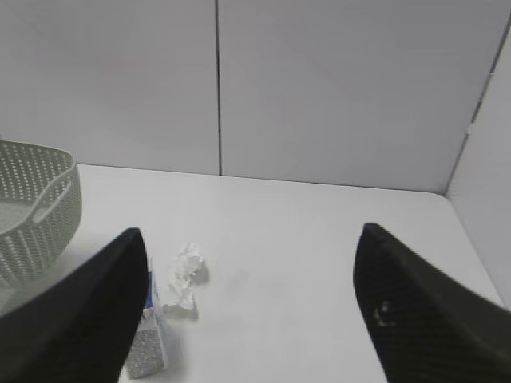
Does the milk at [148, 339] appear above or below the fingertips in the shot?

The milk at [148, 339] appears below the fingertips in the shot.

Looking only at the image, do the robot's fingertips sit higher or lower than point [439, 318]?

The robot's fingertips are higher in the image.

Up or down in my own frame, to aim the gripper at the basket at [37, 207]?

It's down.

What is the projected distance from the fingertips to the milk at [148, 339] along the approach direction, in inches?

About 6.5in, forward only.

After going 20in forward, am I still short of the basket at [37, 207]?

No

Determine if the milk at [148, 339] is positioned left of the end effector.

Yes

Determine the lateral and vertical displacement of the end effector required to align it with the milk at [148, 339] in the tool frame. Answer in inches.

It's 3.6in to the left and 8.1in down.

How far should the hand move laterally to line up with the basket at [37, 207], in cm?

Around 19.1cm to the left.

